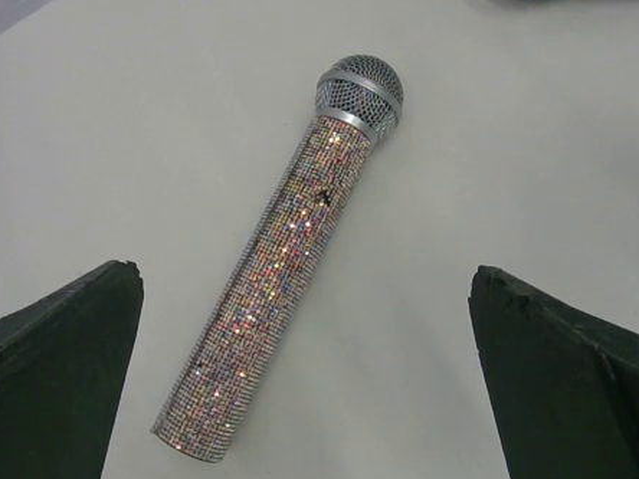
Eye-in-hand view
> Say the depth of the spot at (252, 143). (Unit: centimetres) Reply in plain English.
Along the camera's viewing axis, the spot at (252, 143) is 36.0 cm out.
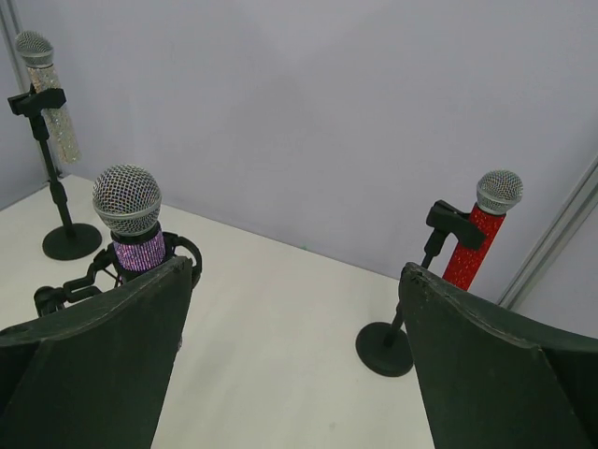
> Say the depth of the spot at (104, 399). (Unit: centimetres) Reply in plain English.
Along the camera's viewing axis, the spot at (104, 399) is 8.4 cm out.
